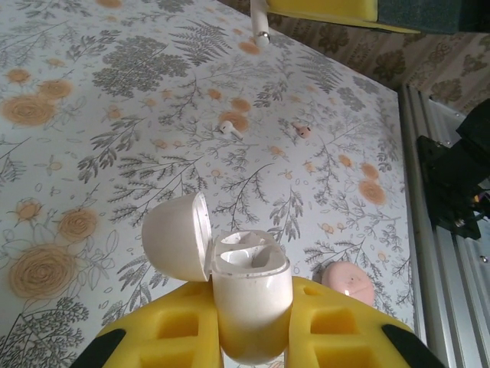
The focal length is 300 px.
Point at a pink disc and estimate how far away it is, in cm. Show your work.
Pixel: (348, 283)
Edge pixels: (325, 268), (374, 290)
Size in pixels = √((374 − 325)² + (290 − 268)²) = 54 px
True size ≈ 4.7 cm
Depth = focal length × true size / size in pixels = 300 × 4.7 / 54 = 26.1 cm
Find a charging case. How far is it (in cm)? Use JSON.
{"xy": [252, 307], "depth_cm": 6.7}
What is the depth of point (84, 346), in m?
0.192
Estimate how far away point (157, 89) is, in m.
0.377
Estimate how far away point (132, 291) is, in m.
0.222
